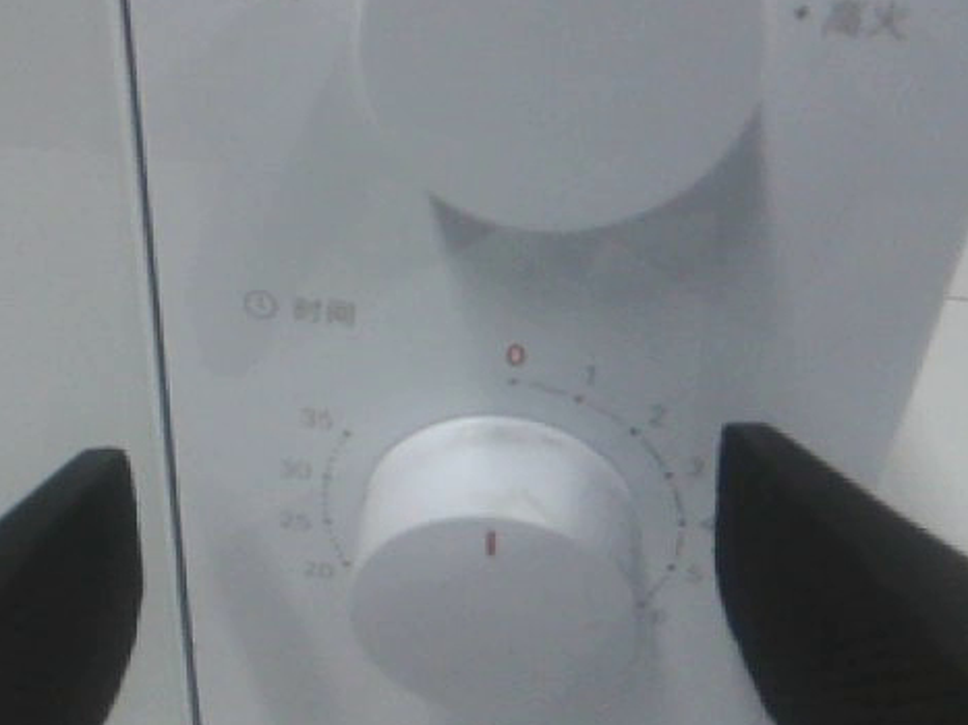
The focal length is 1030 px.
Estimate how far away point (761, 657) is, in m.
0.106
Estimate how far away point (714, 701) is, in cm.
15.1
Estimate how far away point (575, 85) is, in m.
0.091
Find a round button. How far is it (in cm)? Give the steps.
Pixel: (562, 40)
Edges: (357, 15), (765, 15)
Size in the image = 765 − 357 = 408 px
Actual size ≈ 3.4 cm
Distance from the camera = focal length × actual size / size in the image = 1030 × 3.4 / 408 = 8.6 cm
